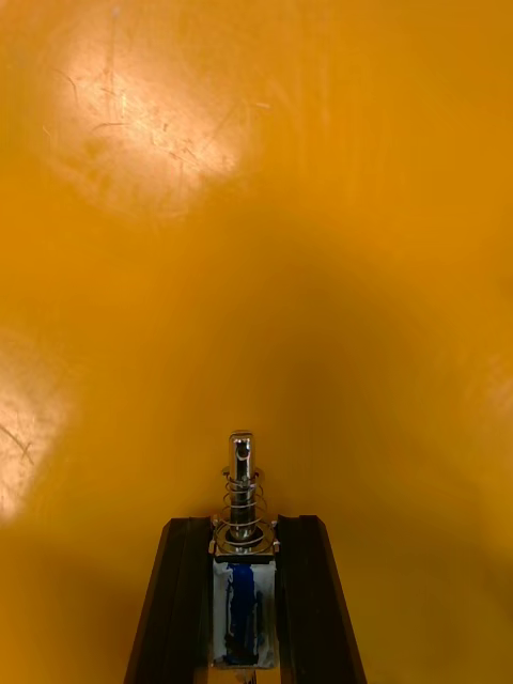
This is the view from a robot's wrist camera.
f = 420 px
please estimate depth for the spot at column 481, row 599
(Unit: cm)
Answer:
About 11.3 centimetres.
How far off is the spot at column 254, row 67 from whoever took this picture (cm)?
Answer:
About 8.5 centimetres.
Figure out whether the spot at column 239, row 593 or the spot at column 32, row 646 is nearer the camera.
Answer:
The spot at column 239, row 593.
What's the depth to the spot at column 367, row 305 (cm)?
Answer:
About 9.6 centimetres.
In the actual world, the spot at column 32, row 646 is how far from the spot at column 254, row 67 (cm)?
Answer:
About 15.4 centimetres.
